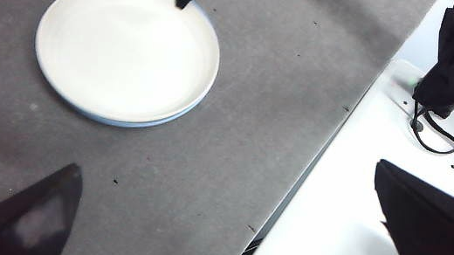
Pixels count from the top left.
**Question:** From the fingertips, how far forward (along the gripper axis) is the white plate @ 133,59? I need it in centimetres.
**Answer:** Roughly 38.9 centimetres.

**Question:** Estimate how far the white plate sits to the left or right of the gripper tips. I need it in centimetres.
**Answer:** My estimate is 12.8 centimetres left.

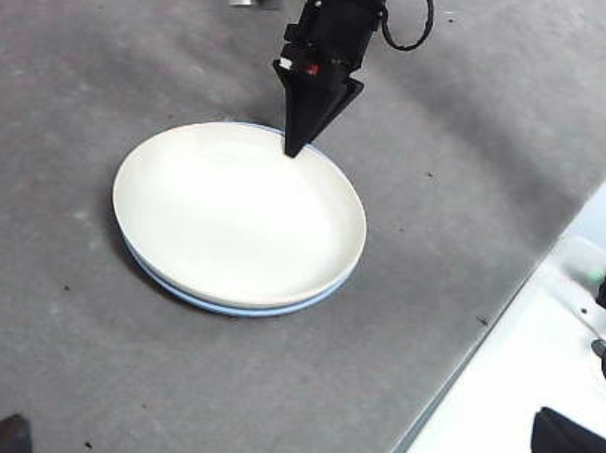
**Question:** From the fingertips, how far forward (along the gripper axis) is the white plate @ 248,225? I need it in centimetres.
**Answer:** Roughly 42.8 centimetres.

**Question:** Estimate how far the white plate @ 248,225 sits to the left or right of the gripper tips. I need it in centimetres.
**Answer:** My estimate is 3.1 centimetres left.

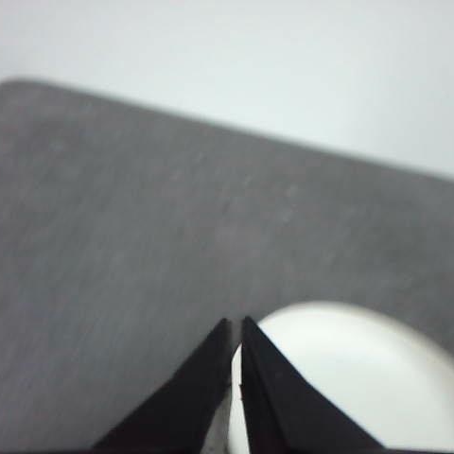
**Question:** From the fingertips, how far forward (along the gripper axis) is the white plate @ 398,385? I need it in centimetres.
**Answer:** Roughly 16.8 centimetres.

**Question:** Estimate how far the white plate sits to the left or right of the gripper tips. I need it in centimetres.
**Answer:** My estimate is 12.5 centimetres right.

